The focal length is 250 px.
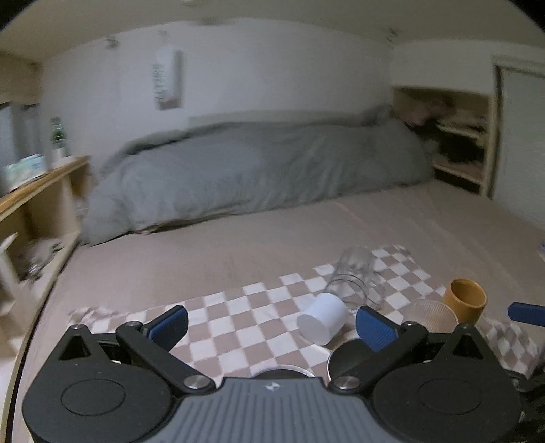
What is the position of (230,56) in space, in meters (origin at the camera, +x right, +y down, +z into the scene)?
(-0.214, -1.019, 1.061)

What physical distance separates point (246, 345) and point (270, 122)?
1.246 metres

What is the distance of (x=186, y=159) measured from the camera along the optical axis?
100.0 centimetres

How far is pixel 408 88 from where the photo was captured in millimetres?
1337

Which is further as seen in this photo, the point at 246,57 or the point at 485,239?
the point at 246,57

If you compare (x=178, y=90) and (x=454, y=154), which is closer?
(x=178, y=90)

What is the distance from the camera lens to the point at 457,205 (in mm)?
1035

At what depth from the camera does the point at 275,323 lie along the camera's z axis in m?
0.426

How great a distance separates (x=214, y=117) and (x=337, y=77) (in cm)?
82.3

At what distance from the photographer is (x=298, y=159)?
1152 mm

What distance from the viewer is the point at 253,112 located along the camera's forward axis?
4.138 ft

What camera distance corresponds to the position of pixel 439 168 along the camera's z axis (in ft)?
4.442

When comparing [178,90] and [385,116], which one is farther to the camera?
[385,116]

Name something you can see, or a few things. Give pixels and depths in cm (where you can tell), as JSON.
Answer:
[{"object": "checkered cloth", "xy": [238, 327], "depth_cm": 41.9}, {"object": "bed", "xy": [238, 249], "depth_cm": 80.9}, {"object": "clear glass mug", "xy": [354, 276]}, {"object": "white cup", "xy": [323, 319], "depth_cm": 35.1}]

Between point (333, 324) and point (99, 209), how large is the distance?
0.903 metres

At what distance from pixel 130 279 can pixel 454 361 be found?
29.80 inches

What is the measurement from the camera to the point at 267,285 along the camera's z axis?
516 millimetres

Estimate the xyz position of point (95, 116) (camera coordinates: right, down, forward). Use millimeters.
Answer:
(-894, -674, 938)
